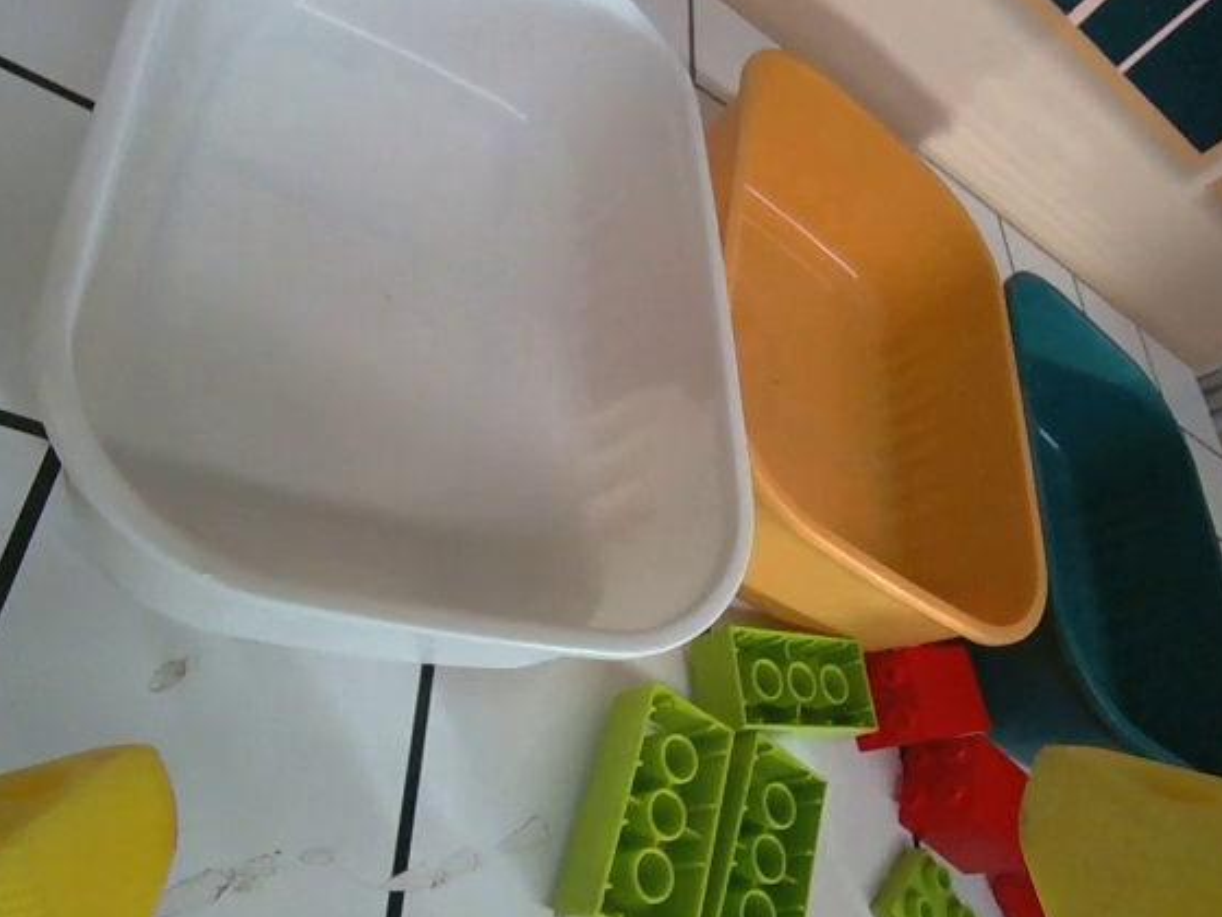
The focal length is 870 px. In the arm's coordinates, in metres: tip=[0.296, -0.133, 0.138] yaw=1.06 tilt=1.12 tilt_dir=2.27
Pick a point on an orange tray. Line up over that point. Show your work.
Orange tray: pixel (900, 536)
Going straight down, the gripper lands at: (237, 881)
Error right in the picture ~ 0.242 m
Error up in the picture ~ 0.146 m
Picture right, in the arm's axes = (cos(yaw), sin(yaw)) = (cos(1.06), sin(1.06)) = (0.489, 0.872)
Picture up, in the arm's axes = (-sin(yaw), cos(yaw)) = (-0.872, 0.489)
Move = error right * picture right + error up * picture up = 0.242 * (0.489, 0.872) + 0.146 * (-0.872, 0.489) = (-0.009, 0.282) m
New position = tip + move = (0.296, -0.133) + (-0.009, 0.282) = (0.287, 0.149) m
Length of the move = sqrt((-0.009)**2 + 0.282**2) = 0.282 m
Lined up before moving (within 0.02 m)? 0.282 >= 0.02, so no
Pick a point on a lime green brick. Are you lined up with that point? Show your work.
Lime green brick: pixel (758, 677)
Going straight down, the gripper lands at: (237, 881)
Error right in the picture ~ 0.146 m
Error up in the picture ~ 0.067 m
Picture right, in the arm's axes = (cos(yaw), sin(yaw)) = (cos(1.06), sin(1.06)) = (0.489, 0.872)
Picture up, in the arm's axes = (-sin(yaw), cos(yaw)) = (-0.872, 0.489)
Move = error right * picture right + error up * picture up = 0.146 * (0.489, 0.872) + 0.067 * (-0.872, 0.489) = (0.013, 0.160) m
New position = tip + move = (0.296, -0.133) + (0.013, 0.160) = (0.309, 0.027) m
Length of the move = sqrt(0.013**2 + 0.160**2) = 0.161 m
Lined up (within 0.02 m)? 0.161 >= 0.02, so no
